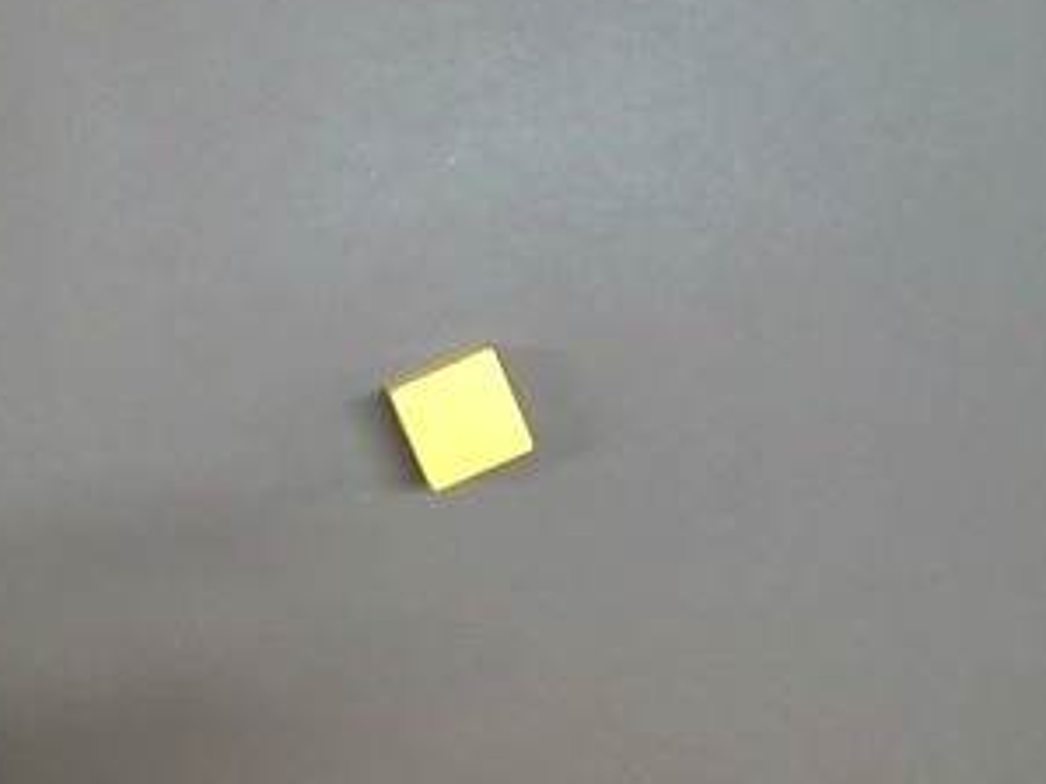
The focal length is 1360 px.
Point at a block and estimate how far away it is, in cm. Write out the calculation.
Pixel: (463, 421)
Edges: (439, 366), (483, 469)
Apparent size = √((483 − 439)² + (469 − 366)²) = 112 px
Physical size ≈ 5.1 cm
Depth = focal length × physical size ÷ apparent size = 1360 × 5.1 ÷ 112 = 61.9 cm
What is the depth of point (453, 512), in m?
0.662
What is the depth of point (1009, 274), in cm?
64.6
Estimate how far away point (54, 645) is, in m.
0.670
